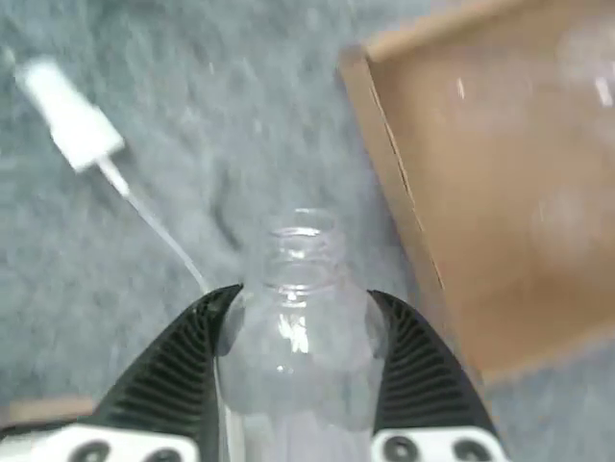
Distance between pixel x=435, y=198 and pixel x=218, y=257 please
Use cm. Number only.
11.1
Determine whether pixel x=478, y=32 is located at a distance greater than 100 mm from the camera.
yes
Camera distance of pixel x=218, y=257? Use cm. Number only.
20.8
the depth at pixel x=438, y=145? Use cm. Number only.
21.1
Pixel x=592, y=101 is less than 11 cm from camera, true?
no
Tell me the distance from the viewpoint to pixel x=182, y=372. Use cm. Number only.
9.5
